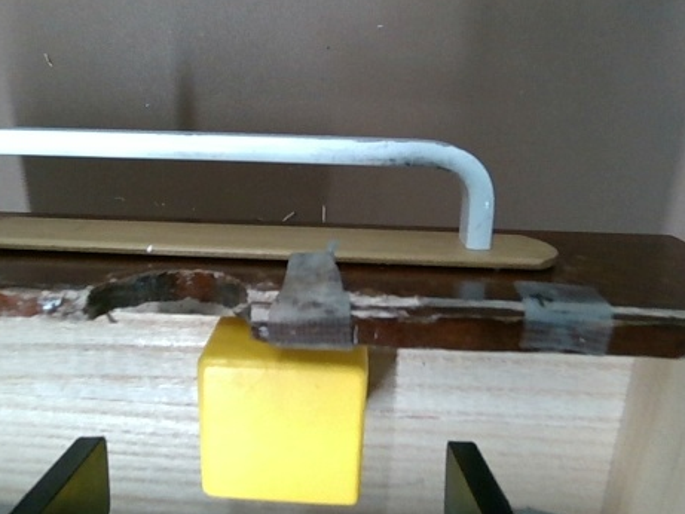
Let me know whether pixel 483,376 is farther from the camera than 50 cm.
no
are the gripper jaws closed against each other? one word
No
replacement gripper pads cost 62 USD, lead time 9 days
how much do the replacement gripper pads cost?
The replacement gripper pads cost 62 USD.
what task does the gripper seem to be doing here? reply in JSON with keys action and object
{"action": "reach to grasp", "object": "yellow block"}
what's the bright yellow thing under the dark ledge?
It's a yellow block with rounded edges.
